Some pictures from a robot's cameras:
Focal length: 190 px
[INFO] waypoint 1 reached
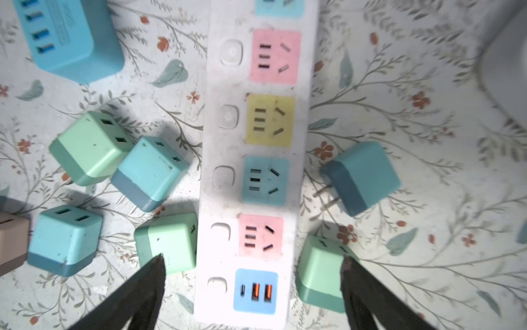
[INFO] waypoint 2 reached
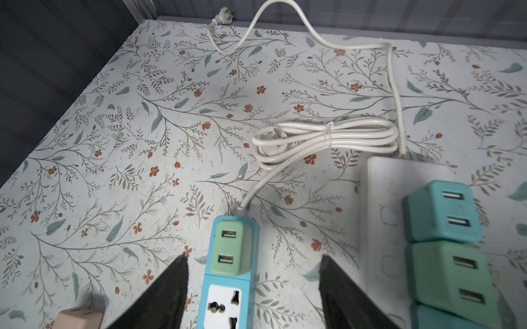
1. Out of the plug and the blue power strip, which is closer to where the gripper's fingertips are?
blue power strip
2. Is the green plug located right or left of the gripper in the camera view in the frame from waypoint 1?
right
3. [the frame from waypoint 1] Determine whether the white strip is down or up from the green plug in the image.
up
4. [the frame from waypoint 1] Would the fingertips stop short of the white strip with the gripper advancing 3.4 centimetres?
yes
